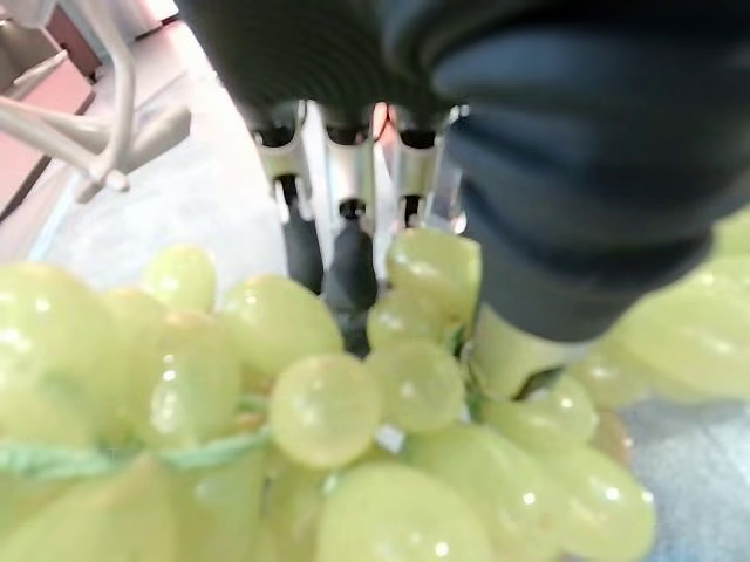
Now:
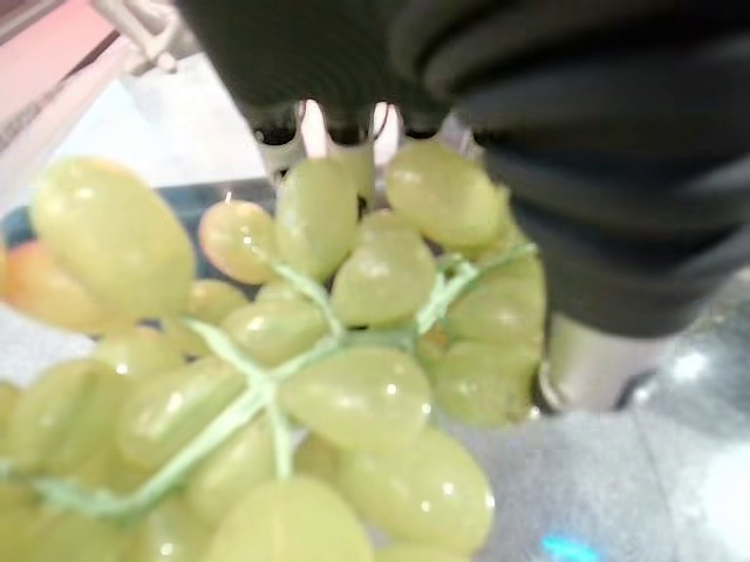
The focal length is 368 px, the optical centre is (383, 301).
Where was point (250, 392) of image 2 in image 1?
out of view
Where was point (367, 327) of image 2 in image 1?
out of view
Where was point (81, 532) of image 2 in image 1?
out of view
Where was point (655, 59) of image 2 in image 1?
on the gripper
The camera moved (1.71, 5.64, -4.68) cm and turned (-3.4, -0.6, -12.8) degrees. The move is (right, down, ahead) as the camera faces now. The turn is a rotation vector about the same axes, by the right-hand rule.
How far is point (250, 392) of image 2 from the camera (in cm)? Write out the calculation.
Same point in image 1: out of view, so can't triangulate
Depth by eye ≈ 8.2 cm
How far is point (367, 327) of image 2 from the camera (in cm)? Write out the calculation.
Same point in image 1: out of view, so can't triangulate
Depth by eye ≈ 10.0 cm
